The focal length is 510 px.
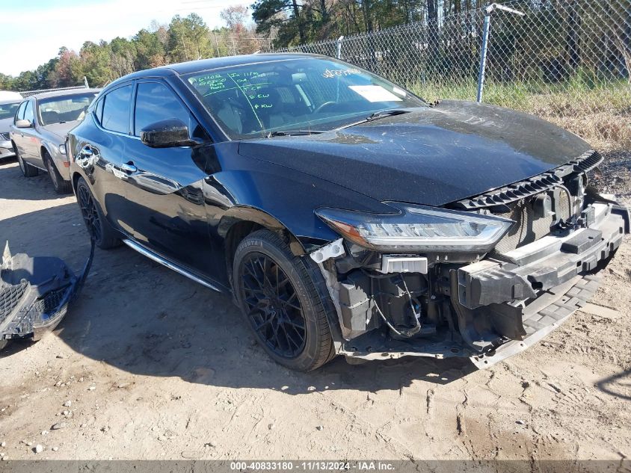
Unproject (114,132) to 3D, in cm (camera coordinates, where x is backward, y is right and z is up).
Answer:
(-443, -174, 90)

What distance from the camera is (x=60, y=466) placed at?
2552 millimetres

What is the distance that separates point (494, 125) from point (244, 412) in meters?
2.26

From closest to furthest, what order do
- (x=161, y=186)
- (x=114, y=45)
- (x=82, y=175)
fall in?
(x=161, y=186), (x=82, y=175), (x=114, y=45)

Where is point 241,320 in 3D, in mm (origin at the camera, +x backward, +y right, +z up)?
(-3735, -542, -611)

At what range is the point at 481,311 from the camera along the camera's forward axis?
2.45 m

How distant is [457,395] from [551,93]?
5998 millimetres

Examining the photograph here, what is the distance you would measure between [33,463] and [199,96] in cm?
234

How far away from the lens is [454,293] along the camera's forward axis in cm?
232

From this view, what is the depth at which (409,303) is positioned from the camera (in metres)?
2.42

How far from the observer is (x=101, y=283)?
4708 mm

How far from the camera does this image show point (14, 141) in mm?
10559

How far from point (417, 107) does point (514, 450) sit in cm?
244

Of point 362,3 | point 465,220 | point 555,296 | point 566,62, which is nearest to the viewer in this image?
point 465,220

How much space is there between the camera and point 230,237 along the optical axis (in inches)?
125

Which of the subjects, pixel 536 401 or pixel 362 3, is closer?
pixel 536 401

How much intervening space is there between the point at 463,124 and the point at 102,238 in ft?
12.6

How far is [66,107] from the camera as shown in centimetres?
928

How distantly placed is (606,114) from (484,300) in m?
5.54

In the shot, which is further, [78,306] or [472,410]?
[78,306]

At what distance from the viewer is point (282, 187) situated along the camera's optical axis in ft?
8.73

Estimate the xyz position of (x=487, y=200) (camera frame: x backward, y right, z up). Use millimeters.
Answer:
(-2382, 798, 167)

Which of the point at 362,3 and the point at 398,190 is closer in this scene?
the point at 398,190
